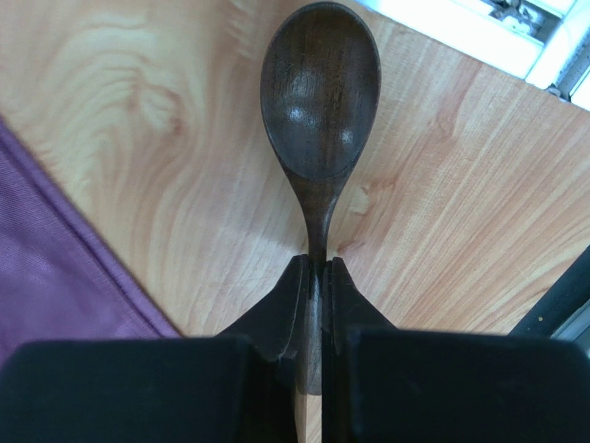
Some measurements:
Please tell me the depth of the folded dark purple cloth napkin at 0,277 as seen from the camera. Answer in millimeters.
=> 172 millimeters.
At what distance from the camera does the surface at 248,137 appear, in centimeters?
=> 13.5 centimeters, roughly.
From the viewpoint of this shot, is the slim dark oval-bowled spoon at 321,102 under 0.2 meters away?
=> yes
